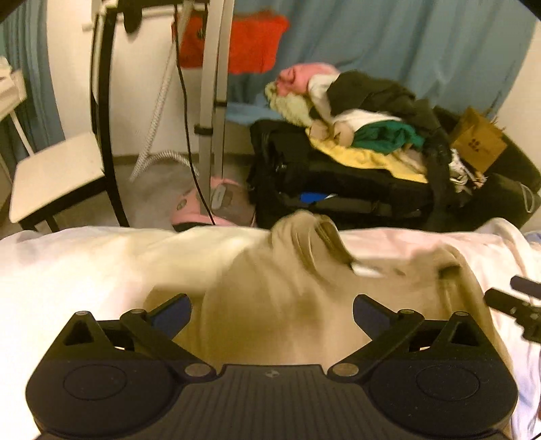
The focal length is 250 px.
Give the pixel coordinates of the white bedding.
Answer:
[85,264]

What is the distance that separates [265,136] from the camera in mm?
667

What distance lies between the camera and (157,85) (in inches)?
33.87

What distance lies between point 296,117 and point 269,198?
10.16 inches

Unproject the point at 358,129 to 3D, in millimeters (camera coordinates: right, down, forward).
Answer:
(241, -302, 639)

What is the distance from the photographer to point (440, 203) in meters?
0.714

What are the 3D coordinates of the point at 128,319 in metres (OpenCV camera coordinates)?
(-0.057, 0.032, 0.083)

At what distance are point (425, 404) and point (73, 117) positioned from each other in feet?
4.713

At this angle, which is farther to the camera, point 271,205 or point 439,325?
point 271,205

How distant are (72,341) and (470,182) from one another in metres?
1.146

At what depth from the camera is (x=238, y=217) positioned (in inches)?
30.97

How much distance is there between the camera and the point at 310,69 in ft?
2.164

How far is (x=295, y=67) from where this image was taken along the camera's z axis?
26.67 inches

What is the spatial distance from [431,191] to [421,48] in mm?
701

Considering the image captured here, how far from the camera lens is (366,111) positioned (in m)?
0.628

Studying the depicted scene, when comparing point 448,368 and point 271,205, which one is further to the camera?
point 271,205

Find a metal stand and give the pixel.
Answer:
(213, 85)

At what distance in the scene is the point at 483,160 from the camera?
91.6 cm
